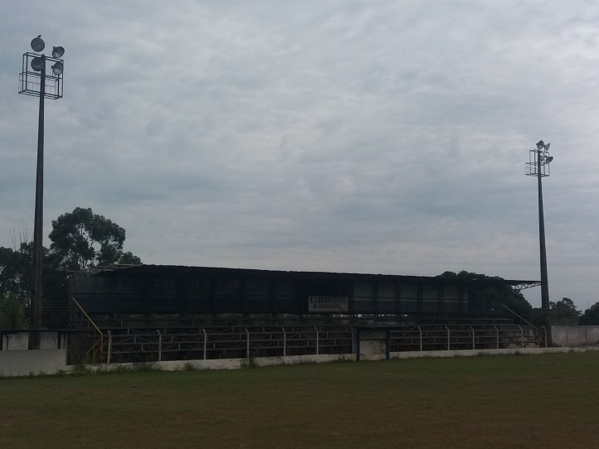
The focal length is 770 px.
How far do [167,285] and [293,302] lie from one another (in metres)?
8.61

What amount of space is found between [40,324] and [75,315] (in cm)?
717

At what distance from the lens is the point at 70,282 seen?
41.5 meters

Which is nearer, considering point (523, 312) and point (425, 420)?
point (425, 420)

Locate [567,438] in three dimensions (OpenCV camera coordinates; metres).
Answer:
(4.77, 3.82, 13.50)

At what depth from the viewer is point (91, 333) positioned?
37641 mm

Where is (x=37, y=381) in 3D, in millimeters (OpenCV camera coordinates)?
(-9666, 5809, 28488)

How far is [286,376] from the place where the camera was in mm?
29996

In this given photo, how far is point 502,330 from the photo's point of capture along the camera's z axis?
52886 mm

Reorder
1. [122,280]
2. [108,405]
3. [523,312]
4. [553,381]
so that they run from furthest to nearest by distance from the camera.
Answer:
[523,312] > [122,280] > [553,381] > [108,405]

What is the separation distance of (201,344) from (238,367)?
377 cm

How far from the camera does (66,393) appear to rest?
23.0m

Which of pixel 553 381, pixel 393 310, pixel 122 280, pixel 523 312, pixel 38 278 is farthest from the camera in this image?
pixel 523 312

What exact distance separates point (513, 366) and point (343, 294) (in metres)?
17.3

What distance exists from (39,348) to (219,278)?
13.9m

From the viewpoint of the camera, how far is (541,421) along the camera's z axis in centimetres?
1575

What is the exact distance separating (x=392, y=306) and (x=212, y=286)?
1326cm

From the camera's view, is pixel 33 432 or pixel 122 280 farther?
pixel 122 280

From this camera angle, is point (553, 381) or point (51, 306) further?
point (51, 306)

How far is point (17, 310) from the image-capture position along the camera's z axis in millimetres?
37442

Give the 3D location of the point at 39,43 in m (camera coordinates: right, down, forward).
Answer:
(-12.01, -8.35, 36.01)

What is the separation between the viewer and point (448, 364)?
122ft

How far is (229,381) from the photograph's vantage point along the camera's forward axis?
27613 millimetres
